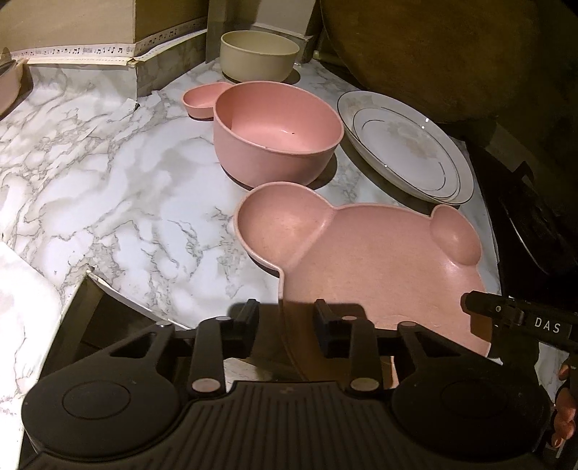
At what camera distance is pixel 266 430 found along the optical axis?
0.148 ft

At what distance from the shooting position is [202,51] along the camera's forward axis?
31.9 cm

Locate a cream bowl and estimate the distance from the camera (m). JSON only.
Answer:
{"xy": [258, 54], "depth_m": 0.270}

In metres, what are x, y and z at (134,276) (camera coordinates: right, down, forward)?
(-0.105, 0.024, 0.163)

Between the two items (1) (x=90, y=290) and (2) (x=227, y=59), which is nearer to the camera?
(1) (x=90, y=290)

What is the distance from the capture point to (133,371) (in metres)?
0.06

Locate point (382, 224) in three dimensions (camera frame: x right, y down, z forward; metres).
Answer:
(0.077, -0.014, 0.212)

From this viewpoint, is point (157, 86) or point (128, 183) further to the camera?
point (157, 86)

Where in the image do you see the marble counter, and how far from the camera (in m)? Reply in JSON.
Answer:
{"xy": [108, 173], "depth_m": 0.198}

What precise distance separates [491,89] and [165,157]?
1.592 ft

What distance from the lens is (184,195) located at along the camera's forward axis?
20.7cm

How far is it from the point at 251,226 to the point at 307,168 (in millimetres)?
61

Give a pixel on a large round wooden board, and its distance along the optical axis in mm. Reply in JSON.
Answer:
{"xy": [451, 54], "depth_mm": 284}

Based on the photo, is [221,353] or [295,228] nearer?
[221,353]

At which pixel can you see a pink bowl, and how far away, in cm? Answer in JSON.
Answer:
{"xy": [276, 131], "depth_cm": 26.9}

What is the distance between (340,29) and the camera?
31.7 centimetres

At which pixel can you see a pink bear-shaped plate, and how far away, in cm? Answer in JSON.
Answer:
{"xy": [375, 260], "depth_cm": 20.7}

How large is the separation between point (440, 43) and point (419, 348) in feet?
1.43

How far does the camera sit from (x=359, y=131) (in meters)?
0.29

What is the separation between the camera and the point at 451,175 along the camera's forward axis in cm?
29.7

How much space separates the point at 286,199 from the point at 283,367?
11.5cm

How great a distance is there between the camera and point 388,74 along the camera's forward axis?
1.171 ft
